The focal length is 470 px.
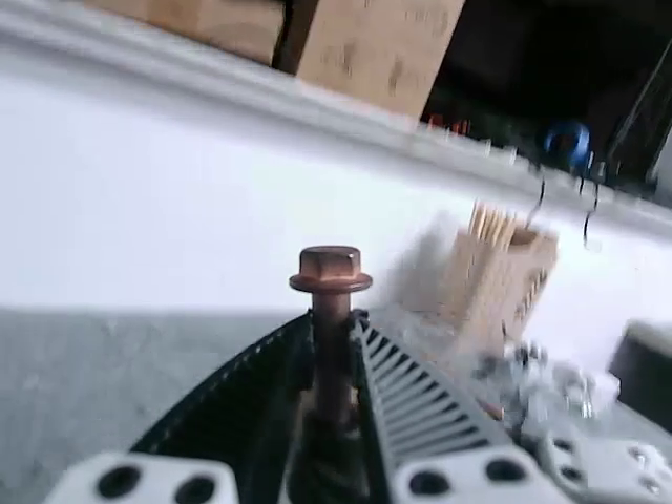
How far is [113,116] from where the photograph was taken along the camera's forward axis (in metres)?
0.407

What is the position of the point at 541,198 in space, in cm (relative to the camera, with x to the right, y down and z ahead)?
(31.8, -8.3, 73.6)

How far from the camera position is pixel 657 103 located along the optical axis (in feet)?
3.440

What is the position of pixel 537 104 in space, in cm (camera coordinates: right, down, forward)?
(41.4, -30.5, 97.9)

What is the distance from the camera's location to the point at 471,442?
81mm

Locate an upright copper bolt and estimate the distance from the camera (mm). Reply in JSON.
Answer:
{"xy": [331, 271], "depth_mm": 126}

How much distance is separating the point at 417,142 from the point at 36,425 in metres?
0.481

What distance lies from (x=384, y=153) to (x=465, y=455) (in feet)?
1.699

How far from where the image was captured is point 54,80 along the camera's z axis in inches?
14.78

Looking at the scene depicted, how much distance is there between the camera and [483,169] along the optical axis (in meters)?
0.657

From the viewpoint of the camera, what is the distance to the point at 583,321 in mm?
921

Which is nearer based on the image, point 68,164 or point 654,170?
point 68,164

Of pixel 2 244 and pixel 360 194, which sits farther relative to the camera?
pixel 360 194

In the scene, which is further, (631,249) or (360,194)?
(631,249)

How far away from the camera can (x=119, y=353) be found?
43.1 centimetres

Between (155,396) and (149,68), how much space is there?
26.5 centimetres

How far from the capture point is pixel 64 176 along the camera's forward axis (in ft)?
1.318

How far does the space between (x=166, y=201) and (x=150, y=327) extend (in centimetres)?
13.2
